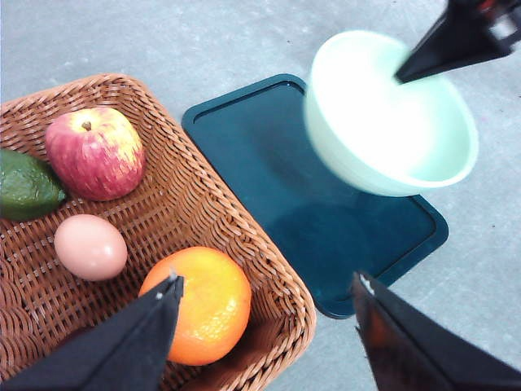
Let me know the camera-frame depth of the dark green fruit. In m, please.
0.284
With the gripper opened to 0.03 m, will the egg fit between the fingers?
No.
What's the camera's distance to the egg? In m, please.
0.267
